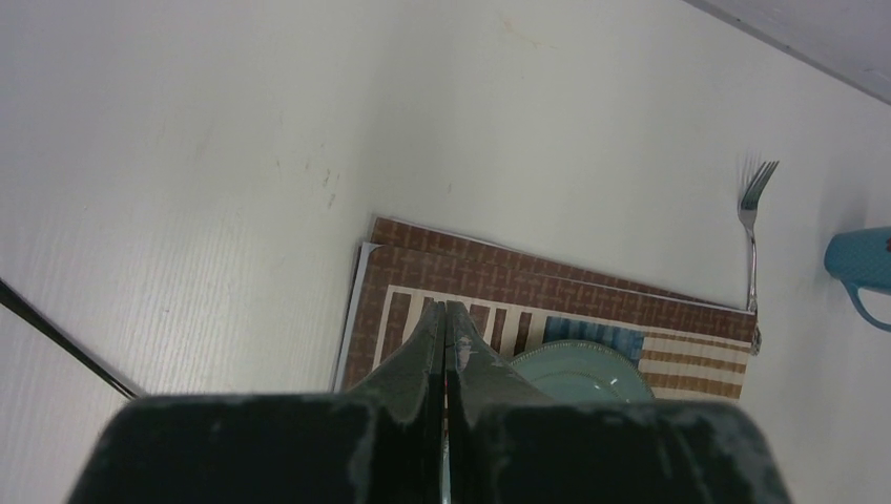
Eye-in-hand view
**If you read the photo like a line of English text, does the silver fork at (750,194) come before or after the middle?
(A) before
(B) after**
(B)

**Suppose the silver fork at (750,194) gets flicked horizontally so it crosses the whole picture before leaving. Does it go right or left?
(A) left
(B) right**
(A)

